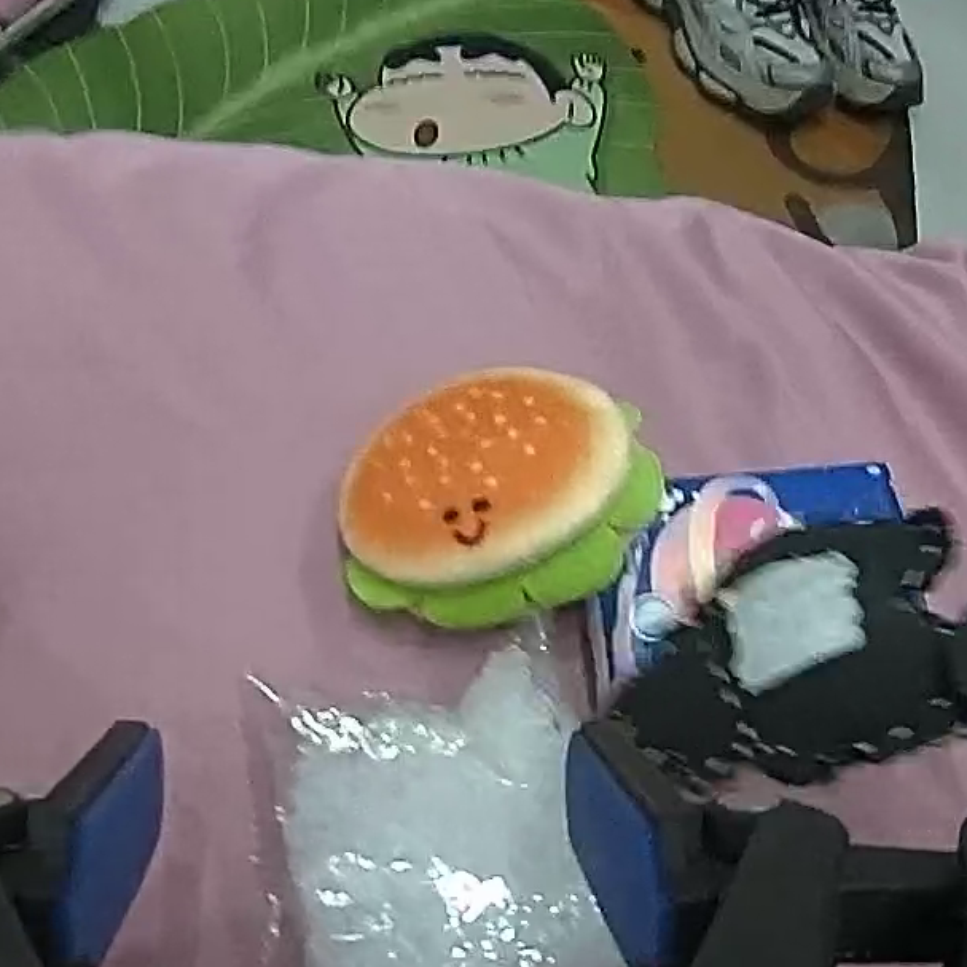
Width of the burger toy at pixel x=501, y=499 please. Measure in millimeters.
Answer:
57 mm or so.
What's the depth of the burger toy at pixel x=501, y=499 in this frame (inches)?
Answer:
That's 8.0 in.
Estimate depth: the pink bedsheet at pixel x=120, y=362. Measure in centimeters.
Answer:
It's 24.3 cm away.
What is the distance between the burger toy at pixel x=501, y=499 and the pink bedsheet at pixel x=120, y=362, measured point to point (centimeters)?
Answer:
My estimate is 8.9 cm.
